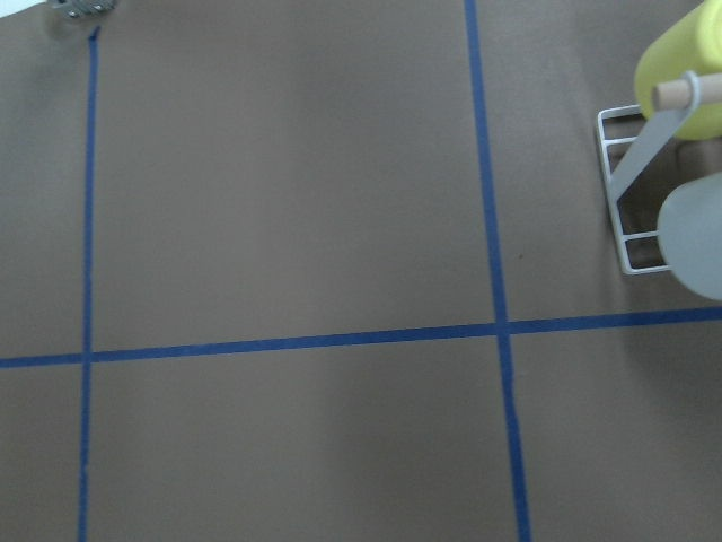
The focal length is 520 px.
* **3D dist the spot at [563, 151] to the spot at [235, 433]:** 368 mm
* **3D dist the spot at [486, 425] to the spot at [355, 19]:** 383 mm
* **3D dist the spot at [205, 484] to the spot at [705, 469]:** 394 mm
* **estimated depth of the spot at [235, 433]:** 458 mm
